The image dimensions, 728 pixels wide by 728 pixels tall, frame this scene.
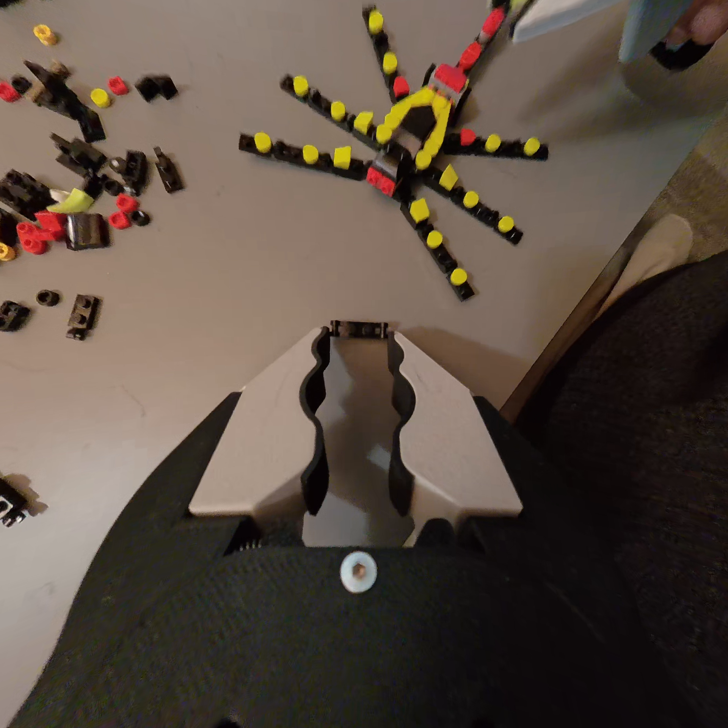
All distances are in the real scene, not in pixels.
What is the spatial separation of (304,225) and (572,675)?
182mm

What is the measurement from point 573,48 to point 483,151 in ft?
0.348

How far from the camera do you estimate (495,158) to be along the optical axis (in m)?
0.184

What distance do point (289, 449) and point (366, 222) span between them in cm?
13.9

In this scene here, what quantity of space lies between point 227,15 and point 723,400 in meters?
0.312

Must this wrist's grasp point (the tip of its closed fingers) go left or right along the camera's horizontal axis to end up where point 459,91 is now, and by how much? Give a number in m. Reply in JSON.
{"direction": "right", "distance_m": 0.051}

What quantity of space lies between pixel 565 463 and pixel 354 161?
0.609 feet

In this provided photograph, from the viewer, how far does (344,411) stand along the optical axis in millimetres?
157

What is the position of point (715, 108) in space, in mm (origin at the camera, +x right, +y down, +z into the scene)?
(237, -172, 206)

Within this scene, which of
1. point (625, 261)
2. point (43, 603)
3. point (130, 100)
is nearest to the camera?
point (43, 603)

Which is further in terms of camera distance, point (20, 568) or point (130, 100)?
point (130, 100)

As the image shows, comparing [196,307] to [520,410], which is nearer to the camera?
[196,307]

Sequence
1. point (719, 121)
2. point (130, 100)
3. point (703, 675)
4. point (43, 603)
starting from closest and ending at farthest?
point (703, 675) < point (43, 603) < point (130, 100) < point (719, 121)

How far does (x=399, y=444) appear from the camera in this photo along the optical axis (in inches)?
3.08

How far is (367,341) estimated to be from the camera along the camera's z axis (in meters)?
0.162

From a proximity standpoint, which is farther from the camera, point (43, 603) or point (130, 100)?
point (130, 100)

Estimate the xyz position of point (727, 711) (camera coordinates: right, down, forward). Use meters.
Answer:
(0.108, 0.104, 0.091)

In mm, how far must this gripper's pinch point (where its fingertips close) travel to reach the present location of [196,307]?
86

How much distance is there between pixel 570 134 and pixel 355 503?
25.5cm

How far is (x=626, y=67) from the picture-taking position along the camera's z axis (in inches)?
7.94

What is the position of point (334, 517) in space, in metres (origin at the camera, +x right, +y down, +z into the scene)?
(-0.015, 0.076, 0.150)

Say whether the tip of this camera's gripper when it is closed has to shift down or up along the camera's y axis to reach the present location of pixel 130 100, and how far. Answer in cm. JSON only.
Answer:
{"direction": "up", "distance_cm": 12.6}

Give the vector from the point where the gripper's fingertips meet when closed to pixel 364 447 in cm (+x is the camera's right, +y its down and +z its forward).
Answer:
(0.0, 5.7, 0.4)

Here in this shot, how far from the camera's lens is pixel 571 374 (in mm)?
165

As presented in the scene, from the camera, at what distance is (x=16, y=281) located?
147 millimetres

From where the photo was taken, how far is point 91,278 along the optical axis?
151mm

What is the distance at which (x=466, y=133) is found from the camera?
0.564 ft
